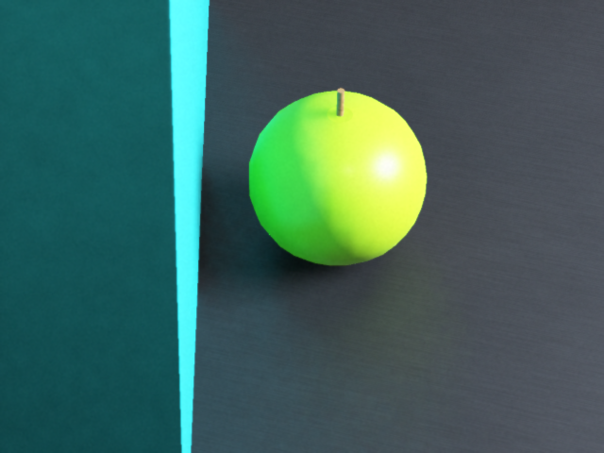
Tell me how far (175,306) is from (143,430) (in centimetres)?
4.9

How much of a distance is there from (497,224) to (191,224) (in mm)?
145

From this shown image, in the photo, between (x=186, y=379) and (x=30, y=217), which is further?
(x=186, y=379)

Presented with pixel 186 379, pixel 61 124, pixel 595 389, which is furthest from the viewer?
pixel 595 389

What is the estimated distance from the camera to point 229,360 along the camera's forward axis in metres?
0.677

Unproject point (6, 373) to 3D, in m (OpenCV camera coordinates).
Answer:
(-0.080, 0.040, 0.550)

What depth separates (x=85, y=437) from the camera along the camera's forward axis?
0.567 meters

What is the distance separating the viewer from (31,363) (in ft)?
1.796

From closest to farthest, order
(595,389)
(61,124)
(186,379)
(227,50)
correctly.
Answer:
(61,124)
(186,379)
(595,389)
(227,50)

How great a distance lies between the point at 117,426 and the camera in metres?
0.564

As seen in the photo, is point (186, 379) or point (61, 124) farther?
point (186, 379)

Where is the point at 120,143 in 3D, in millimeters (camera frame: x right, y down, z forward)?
(-44, -20, 497)

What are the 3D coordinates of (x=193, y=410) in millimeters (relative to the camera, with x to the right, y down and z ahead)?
(-35, 60, 660)

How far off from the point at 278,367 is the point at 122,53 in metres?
0.218

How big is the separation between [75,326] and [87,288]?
0.047 feet

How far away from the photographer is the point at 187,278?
0.602 m

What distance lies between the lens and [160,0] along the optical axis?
46.9 centimetres

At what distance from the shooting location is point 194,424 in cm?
65.5

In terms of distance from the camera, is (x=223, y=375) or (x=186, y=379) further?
(x=223, y=375)

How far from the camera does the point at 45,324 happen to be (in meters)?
0.537

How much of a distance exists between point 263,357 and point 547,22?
223 millimetres

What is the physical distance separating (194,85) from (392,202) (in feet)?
0.258

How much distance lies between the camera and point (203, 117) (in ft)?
2.497
